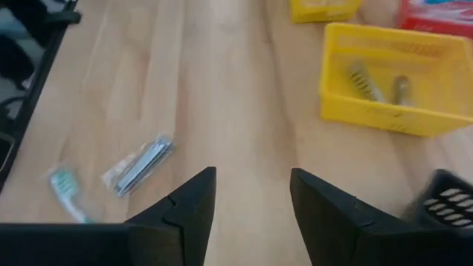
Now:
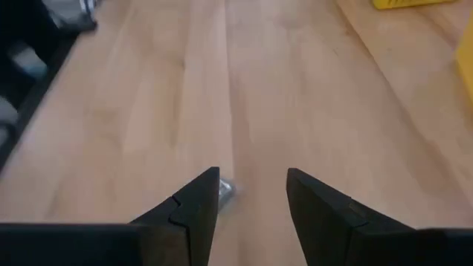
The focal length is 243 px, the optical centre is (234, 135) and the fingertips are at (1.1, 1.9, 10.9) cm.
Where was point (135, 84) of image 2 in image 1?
[113, 71]
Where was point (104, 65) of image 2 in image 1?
[90, 53]
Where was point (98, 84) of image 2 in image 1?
[86, 69]
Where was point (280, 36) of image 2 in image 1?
[220, 39]
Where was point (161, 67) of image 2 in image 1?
[132, 60]
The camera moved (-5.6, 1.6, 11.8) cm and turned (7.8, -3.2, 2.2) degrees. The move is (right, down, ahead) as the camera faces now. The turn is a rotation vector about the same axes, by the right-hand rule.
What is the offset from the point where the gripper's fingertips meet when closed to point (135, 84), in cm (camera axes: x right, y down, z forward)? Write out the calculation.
In image 1: (113, 71)
Lens distortion: small
Corrected for the turn = (113, 71) rotated by (-7.8, 3.2, -2.2) degrees = (131, 111)
Disparity in y = 111 - 84 = 27 px
Pixels from centre = 111 - 135 = -24 px
Depth = (focal length · move down - pixels from centre · move ahead) / disparity = (243 · 1.6 - (-24) · 11.8) / 27 = (388.8 - (-283.2)) / 27 = 672 / 27 = 24.9 cm
Right of the camera = (x - centre x) · depth / focal length = (135 - 234) · 24.9 / 243 = -10.1 cm
Down from the camera = (y - centre y) · depth / focal length = (84 - 135) · 24.9 / 243 = -5.2 cm
From the fingertips = (right, down, depth) - fingertips = (-10.1, -5.2, 24.9) - (1.1, 1.9, 10.9) = (-11.2, -7.1, 14.0) cm
Between the fingers? no
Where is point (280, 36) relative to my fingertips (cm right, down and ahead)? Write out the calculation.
In image 1: (220, 39)
Lens distortion: small
Corrected for the turn = (220, 39) rotated by (-7.8, 3.2, -2.2) degrees = (231, 76)
Disparity in x = 231 - 280 = -49 px
Pixels from centre = 231 - 234 = -3 px
Depth = (focal length · move right - pixels from centre · move ahead) / disparity = (243 · (-5.6) - (-3) · 11.8) / (-49) = (-1360.8 - (-35.4)) / (-49) = -1325.4 / (-49) = 27.0 cm
Right of the camera = (x - centre x) · depth / focal length = (280 - 234) · 27.0 / 243 = 5.1 cm
Down from the camera = (y - centre y) · depth / focal length = (36 - 135) · 27.0 / 243 = -11.0 cm
From the fingertips = (right, down, depth) - fingertips = (5.1, -11.0, 27.0) - (1.1, 1.9, 10.9) = (4.0, -12.9, 16.1) cm
Between the fingers? no
